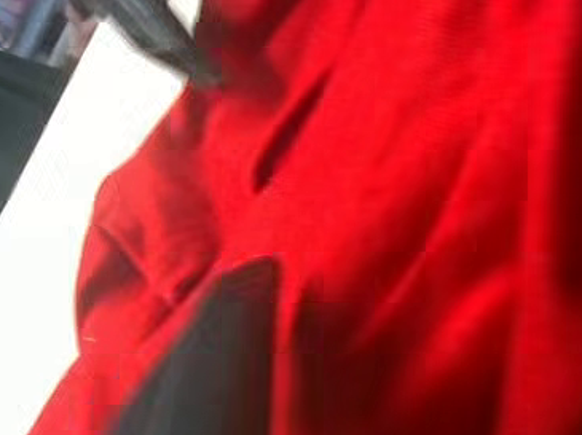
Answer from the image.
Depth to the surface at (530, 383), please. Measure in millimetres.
about 64 millimetres
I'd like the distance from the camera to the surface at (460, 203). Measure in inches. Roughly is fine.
about 3 inches
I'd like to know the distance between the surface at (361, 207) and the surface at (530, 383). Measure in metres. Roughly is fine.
about 0.04 metres
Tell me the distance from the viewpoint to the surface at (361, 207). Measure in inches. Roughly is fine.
about 4 inches
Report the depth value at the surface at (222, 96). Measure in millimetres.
about 192 millimetres
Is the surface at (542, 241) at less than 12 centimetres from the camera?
yes
